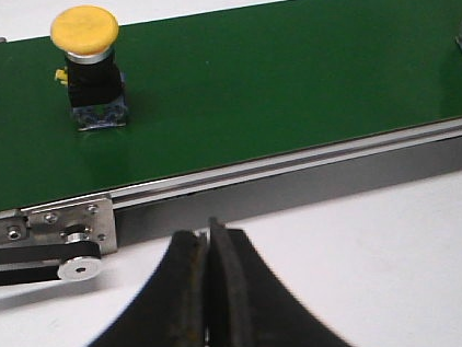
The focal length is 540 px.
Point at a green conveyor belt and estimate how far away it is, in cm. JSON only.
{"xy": [230, 87], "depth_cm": 38.8}
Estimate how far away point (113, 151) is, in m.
0.347
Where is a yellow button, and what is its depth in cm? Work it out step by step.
Position in the image: (84, 30)
Edges: (50, 30), (117, 30)
Size in the image = 117 − 50 = 67 px
Actual size ≈ 3.6 cm
Distance = focal length × actual size / size in the image = 540 × 3.6 / 67 = 29.0 cm
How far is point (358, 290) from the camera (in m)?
0.371
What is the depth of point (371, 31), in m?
0.433
